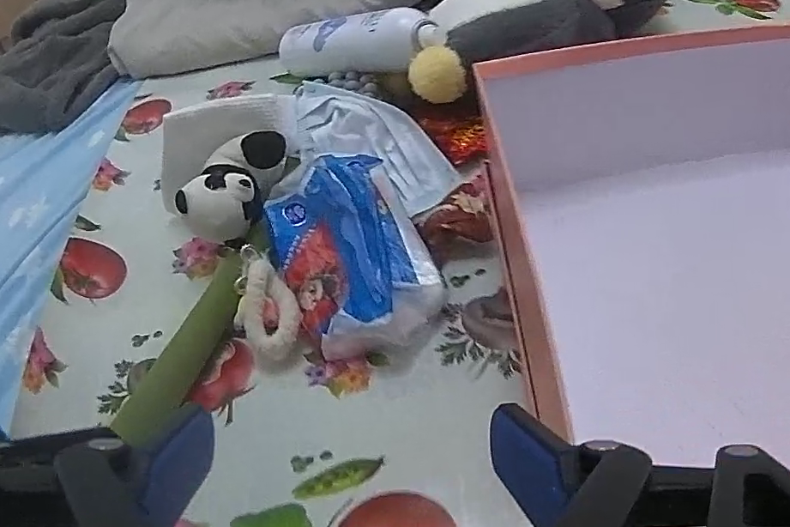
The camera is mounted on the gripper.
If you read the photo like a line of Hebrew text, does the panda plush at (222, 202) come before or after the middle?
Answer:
After.
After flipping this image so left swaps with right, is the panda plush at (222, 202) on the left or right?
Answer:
Right.
